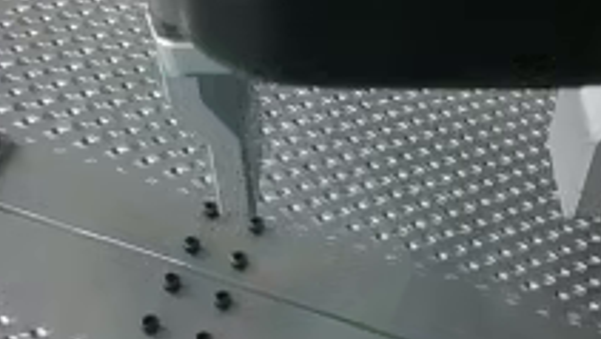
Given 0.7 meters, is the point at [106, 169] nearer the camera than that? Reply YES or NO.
YES
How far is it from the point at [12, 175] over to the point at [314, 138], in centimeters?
19.7
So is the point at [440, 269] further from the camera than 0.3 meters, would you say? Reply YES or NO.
YES
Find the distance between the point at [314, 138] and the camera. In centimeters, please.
60.3
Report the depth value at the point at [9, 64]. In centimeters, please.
59.8
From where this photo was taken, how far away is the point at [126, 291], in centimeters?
48.9
